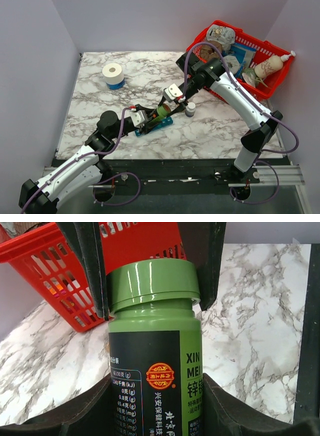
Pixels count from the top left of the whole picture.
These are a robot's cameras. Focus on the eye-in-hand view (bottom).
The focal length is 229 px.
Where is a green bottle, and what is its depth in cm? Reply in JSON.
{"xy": [155, 383], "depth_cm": 10.1}
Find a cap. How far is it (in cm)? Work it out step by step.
Location: (151, 284)
Opposite edges: (149, 259), (155, 301)
Size in the image = √((155 − 149)² + (301 − 259)²) = 42 px
Actual size ≈ 1.8 cm
Distance = focal length × actual size ÷ size in the image = 229 × 1.8 ÷ 42 = 9.8 cm
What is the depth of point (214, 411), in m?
0.093
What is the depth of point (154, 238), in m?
0.471
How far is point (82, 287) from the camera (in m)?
0.465
